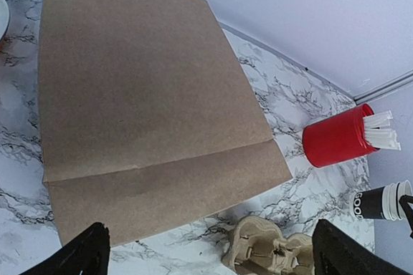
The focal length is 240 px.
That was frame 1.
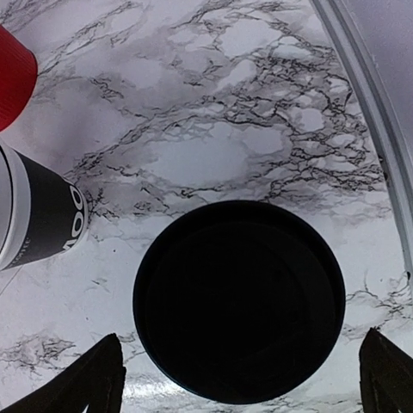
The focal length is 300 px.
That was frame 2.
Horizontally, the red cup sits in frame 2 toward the left.
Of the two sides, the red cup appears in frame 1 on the right.
